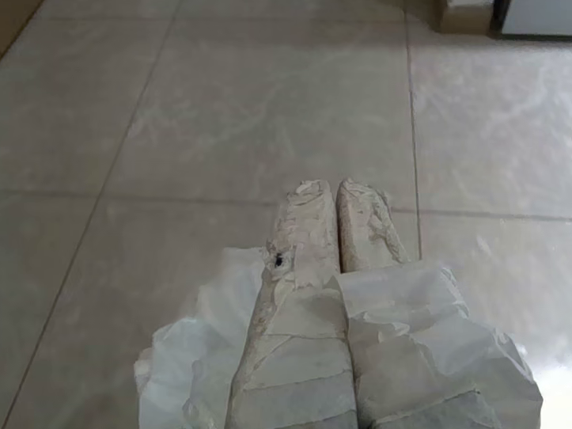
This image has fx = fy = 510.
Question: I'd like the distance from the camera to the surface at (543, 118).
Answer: 1066 mm

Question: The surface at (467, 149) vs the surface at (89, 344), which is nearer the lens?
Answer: the surface at (89, 344)

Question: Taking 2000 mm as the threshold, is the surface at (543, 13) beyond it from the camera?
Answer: no

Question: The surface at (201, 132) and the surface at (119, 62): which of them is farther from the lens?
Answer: the surface at (119, 62)

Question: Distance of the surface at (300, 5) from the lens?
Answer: 1374 mm

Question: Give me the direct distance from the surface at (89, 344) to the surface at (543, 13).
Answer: 1172 mm

